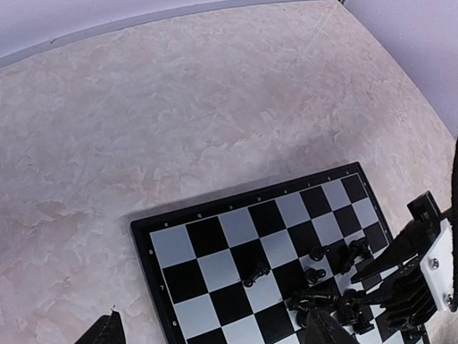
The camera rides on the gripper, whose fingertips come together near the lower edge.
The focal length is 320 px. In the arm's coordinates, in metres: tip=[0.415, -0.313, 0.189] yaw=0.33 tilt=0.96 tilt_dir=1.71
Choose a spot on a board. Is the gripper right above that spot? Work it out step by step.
Board: at (233, 336)
Where the gripper would land: (161, 327)
Error right in the image ≈ 0.061 m
Error up in the image ≈ -0.008 m
Image right, in the arm's axes = (cos(yaw), sin(yaw)) = (cos(0.33), sin(0.33)) = (0.946, 0.324)
Image up, in the arm's axes = (-sin(yaw), cos(yaw)) = (-0.324, 0.946)
Move = error right · image right + error up · image up = 0.061 · (0.946, 0.324) + (-0.008) · (-0.324, 0.946) = (0.060, 0.012) m
New position = tip + move = (0.415, -0.313) + (0.060, 0.012) = (0.475, -0.301) m
Distance to move = √(0.060² + 0.012²) = 0.061 m
Lined up (within 0.02 m)? 0.061 ≥ 0.02, so no
